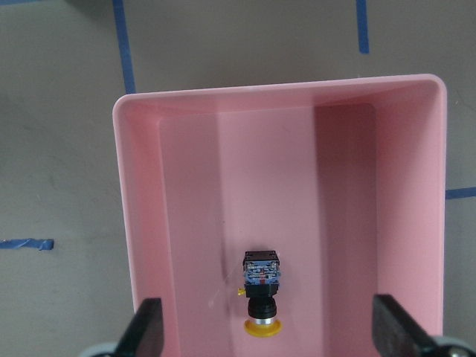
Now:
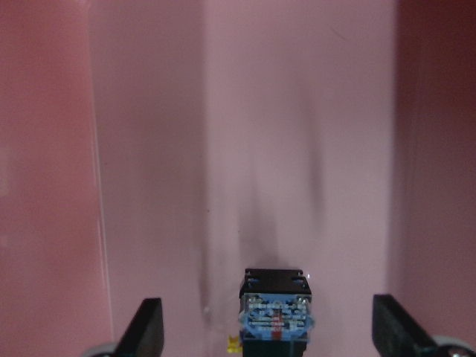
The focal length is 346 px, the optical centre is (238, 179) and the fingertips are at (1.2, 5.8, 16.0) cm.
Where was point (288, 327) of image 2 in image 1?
[268, 277]
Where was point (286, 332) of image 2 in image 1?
[267, 280]
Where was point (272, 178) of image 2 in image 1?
[257, 203]
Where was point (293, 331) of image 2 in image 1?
[270, 279]
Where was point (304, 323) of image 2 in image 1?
[275, 274]
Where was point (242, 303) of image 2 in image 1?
[244, 267]
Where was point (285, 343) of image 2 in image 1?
[267, 285]
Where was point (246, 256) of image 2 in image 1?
[245, 245]
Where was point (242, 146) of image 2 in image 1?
[240, 187]
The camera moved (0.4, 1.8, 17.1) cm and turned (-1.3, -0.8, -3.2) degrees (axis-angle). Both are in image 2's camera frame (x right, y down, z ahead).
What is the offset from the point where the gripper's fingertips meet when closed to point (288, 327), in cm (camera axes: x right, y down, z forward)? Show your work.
Match in image 1: (268, 277)
Lens distortion: small
With the camera's turn undone = (268, 277) rotated by (1.3, 0.8, 3.2) degrees = (267, 270)
Parallax in y = 270 − 327 = -57 px
Pixels from centre = 270 − 179 = 91 px
Depth = (focal length × move down − pixels from centre × move ahead) ÷ parallax = (346 × 1.8 − 91 × 17.1) ÷ (-57) = (622.8 − 1556.1) ÷ (-57) = -933.3 ÷ (-57) = 16.4 cm
Right of the camera = (x − centre x) × depth ÷ focal length = (288 − 238) × 16.4 ÷ 346 = 2.4 cm
Down from the camera = (y − centre y) × depth ÷ focal length = (327 − 179) × 16.4 ÷ 346 = 7.0 cm
Offset = (right, down, depth) − fingertips = (2.4, 7.0, 16.4) − (1.2, 5.8, 16.0) = (1.2, 1.2, 0.4) cm
Between the fingers? maybe
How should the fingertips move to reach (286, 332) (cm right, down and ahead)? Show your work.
Match in image 1: (267, 280)
Lens distortion: small
With the camera's turn undone = (267, 280) rotated by (1.3, 0.8, 3.2) degrees = (266, 273)
Parallax in y = 273 − 332 = -59 px
Pixels from centre = 273 − 179 = 94 px
Depth = (focal length × move down − pixels from centre × move ahead) ÷ parallax = (346 × 1.8 − 94 × 17.1) ÷ (-59) = (622.8 − 1607.4) ÷ (-59) = -984.6 ÷ (-59) = 16.7 cm
Right of the camera = (x − centre x) × depth ÷ focal length = (286 − 238) × 16.7 ÷ 346 = 2.3 cm
Down from the camera = (y − centre y) × depth ÷ focal length = (332 − 179) × 16.7 ÷ 346 = 7.4 cm
Offset = (right, down, depth) − fingertips = (2.3, 7.4, 16.7) − (1.2, 5.8, 16.0) = (1.1, 1.6, 0.7) cm
Between the fingers? maybe
